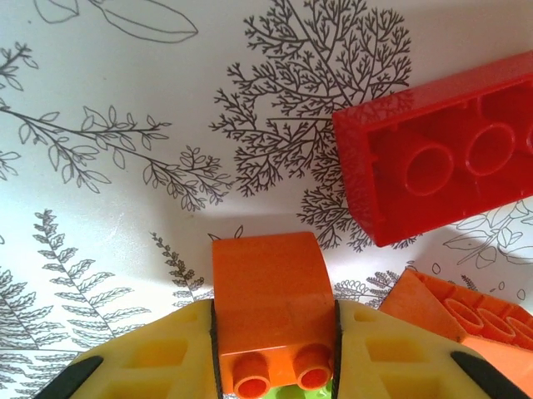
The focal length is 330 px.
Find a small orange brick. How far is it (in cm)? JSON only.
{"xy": [271, 287], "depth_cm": 8.8}
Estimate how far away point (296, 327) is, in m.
0.084
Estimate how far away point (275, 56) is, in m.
0.080
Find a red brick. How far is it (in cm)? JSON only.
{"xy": [441, 150], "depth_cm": 7.4}
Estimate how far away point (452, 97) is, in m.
0.071
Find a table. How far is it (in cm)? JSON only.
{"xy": [116, 165], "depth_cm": 8.4}
